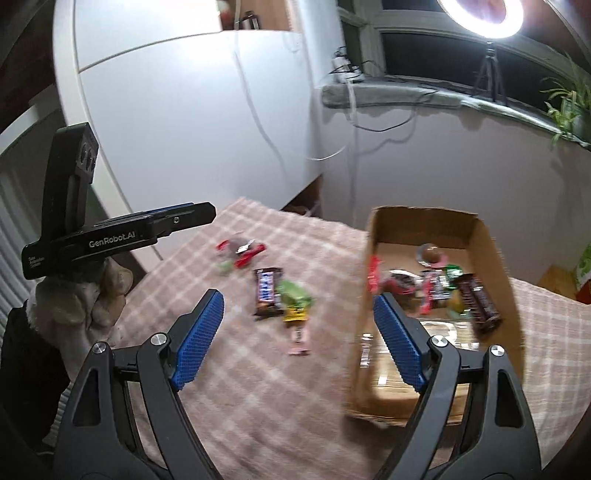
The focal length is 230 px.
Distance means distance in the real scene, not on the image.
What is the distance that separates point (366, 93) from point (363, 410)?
709 mm

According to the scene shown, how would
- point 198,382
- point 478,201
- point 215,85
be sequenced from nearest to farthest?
1. point 198,382
2. point 215,85
3. point 478,201

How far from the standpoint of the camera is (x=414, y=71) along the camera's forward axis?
0.95 m

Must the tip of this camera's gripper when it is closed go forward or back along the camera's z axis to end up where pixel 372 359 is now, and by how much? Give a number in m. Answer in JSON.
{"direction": "forward", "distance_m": 0.045}

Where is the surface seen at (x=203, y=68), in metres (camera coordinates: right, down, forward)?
(-0.188, -0.333, 0.341)

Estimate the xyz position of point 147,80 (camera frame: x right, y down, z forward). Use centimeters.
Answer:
(-26.0, -26.6, 26.3)

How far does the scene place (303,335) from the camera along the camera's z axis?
9.46 inches

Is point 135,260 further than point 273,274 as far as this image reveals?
Yes

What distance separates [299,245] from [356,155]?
0.49 meters

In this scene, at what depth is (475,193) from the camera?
0.52 metres

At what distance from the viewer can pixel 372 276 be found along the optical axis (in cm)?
25.1

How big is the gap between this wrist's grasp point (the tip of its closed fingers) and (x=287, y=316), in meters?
0.14

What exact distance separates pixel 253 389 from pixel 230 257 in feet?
0.72

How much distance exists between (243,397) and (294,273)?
18.3 cm

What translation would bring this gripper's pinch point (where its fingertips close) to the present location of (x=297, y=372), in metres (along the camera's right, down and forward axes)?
(-0.001, 0.111, 0.081)

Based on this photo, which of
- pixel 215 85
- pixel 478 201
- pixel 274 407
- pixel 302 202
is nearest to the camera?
pixel 274 407

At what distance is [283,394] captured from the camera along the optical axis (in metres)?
0.19

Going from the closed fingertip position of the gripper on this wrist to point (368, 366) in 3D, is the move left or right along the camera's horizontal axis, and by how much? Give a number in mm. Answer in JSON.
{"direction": "right", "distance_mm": 64}

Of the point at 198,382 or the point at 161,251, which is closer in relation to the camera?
the point at 198,382

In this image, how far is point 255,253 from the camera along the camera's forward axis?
1.107 feet

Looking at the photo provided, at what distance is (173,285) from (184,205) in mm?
219

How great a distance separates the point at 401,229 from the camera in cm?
30.8

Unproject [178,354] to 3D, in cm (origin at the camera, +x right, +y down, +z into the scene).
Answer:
(-4.2, 4.3, 6.5)

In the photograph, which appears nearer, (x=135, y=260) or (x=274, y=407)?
(x=274, y=407)

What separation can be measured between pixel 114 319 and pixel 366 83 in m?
0.81

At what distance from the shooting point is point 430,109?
47.6cm

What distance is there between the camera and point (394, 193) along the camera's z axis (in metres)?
0.70
